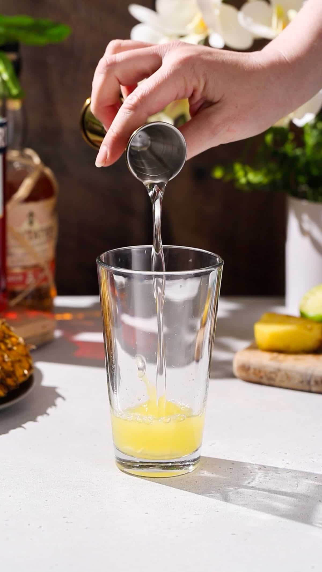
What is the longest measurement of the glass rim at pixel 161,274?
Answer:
8.4 centimetres
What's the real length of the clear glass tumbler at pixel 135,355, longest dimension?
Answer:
15.6 centimetres
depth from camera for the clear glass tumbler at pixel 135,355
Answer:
73.5 centimetres
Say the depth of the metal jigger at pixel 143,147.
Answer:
75.3 centimetres
